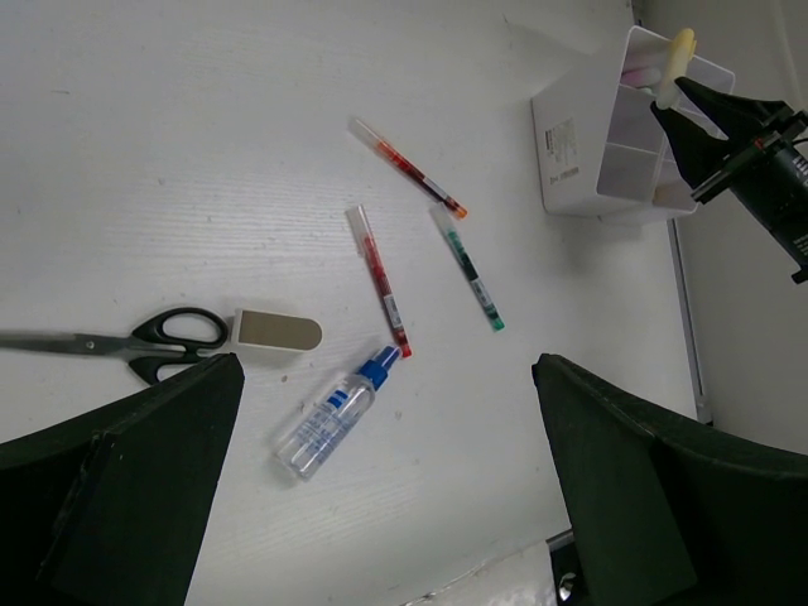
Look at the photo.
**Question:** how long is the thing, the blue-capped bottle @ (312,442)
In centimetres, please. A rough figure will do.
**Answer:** Approx. 13 cm

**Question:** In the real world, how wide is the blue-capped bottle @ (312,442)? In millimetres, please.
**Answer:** Approx. 31 mm

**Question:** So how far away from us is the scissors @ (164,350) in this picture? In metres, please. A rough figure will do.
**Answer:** Approx. 0.34 m

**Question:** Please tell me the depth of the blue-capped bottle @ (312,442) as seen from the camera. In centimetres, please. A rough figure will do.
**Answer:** Approx. 37 cm

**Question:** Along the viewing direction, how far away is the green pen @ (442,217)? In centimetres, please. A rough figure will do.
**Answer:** Approx. 49 cm

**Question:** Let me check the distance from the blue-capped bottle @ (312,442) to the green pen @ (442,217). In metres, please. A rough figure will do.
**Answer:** Approx. 0.25 m

